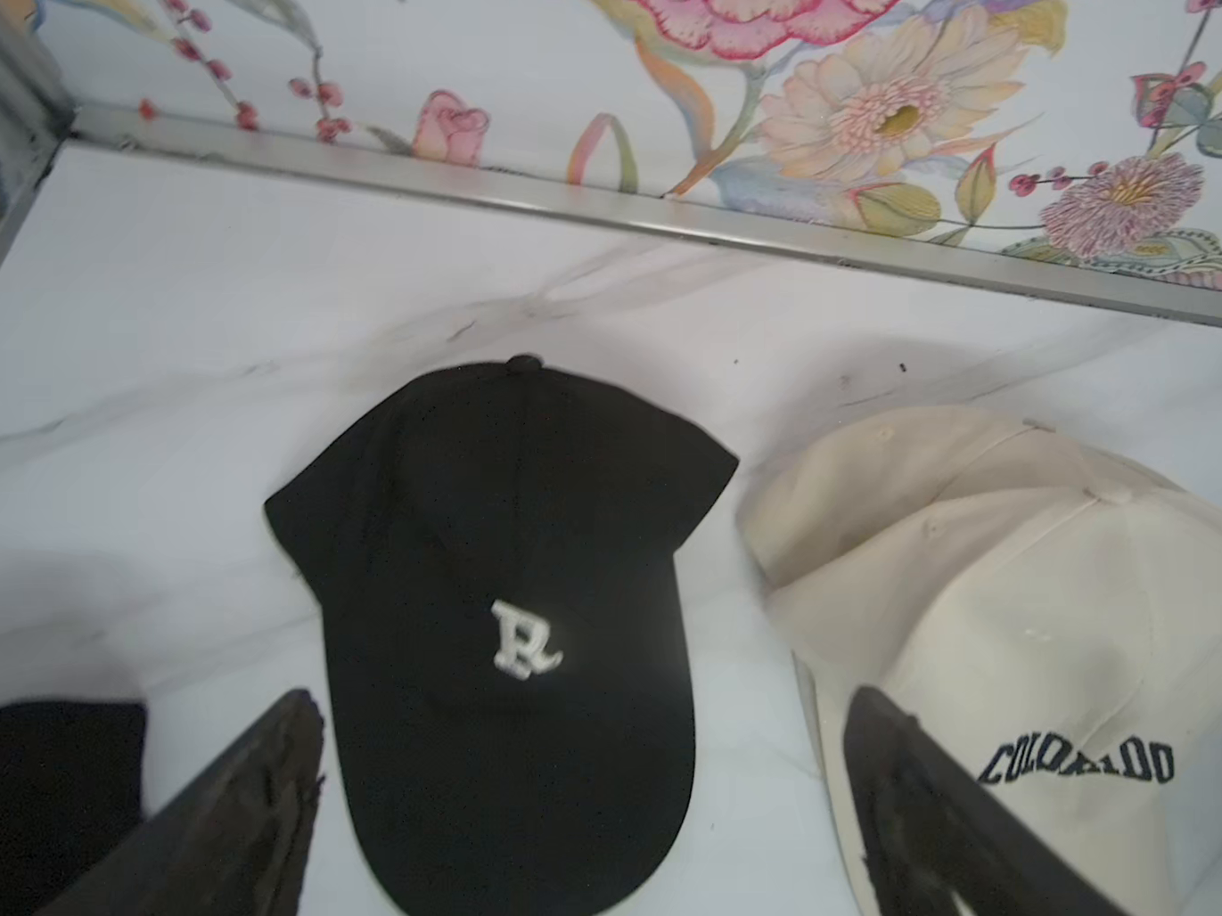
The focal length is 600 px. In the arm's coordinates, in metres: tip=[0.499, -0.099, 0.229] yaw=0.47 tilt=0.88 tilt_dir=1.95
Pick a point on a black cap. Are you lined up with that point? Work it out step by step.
Black cap: at (484, 527)
Spot straight below the gripper: (544, 687)
Offset right in the image ≈ -0.027 m
Offset up in the image ≈ 0.055 m
Image right, in the arm's axes = (cos(yaw), sin(yaw)) = (cos(0.47), sin(0.47)) = (0.892, 0.453)
Image up, in the arm's axes = (-sin(yaw), cos(yaw)) = (-0.453, 0.892)
Move = offset right × image right + offset up × image up = -0.027 × (0.892, 0.453) + 0.055 × (-0.453, 0.892) = (-0.049, 0.037) m
Goal = tip + move = (0.499, -0.099) + (-0.049, 0.037) = (0.450, -0.062) m
Distance to move = √((-0.049)² + 0.037²) = 0.061 m
Lined up (within 0.02 m)? 0.061 ≥ 0.02, so no
